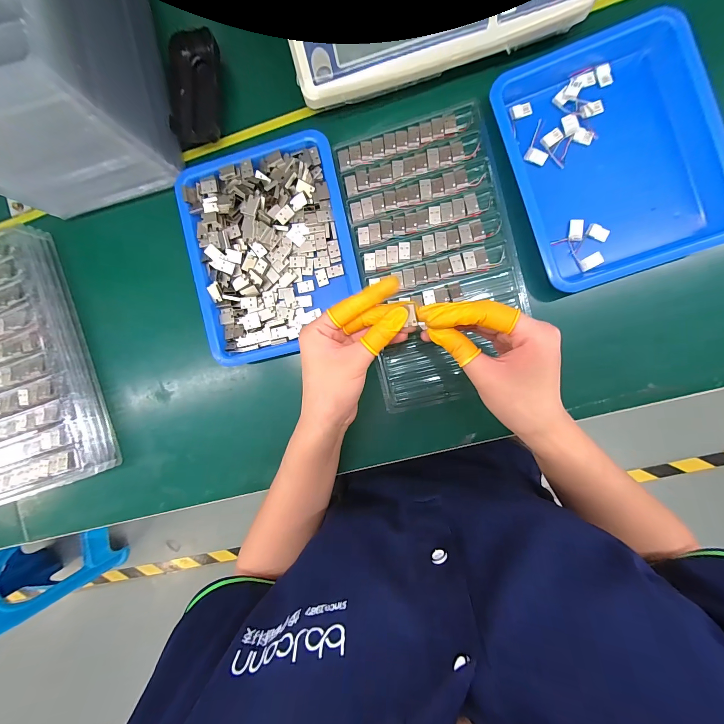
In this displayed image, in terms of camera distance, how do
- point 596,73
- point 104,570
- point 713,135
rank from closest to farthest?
point 713,135, point 596,73, point 104,570

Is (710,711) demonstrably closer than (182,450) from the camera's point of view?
Yes

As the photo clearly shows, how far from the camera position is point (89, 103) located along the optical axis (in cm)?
24.6

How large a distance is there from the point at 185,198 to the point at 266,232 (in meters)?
0.097

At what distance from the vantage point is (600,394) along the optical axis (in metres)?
0.314

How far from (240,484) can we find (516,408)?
12.43 inches

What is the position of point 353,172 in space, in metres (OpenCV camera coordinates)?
(-0.009, -0.202, 0.330)

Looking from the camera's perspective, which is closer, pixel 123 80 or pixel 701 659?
pixel 701 659

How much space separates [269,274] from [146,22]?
0.296 meters

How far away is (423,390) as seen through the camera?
33.7 centimetres

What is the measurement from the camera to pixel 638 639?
152 millimetres

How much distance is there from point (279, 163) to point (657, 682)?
0.452 meters

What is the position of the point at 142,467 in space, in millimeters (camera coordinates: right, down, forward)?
(-271, 130, 382)

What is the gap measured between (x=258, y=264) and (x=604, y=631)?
37.9cm

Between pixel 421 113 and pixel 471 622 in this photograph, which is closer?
pixel 471 622

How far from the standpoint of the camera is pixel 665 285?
0.992 ft

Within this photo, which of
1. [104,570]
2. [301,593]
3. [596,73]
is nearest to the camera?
[301,593]

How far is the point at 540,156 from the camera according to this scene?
0.309 m

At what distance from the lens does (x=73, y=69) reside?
0.230 meters

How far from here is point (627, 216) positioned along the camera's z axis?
306mm

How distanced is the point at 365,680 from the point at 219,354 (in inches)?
11.50

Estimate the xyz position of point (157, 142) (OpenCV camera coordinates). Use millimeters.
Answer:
(-207, -222, 314)

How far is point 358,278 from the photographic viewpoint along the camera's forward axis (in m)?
0.318
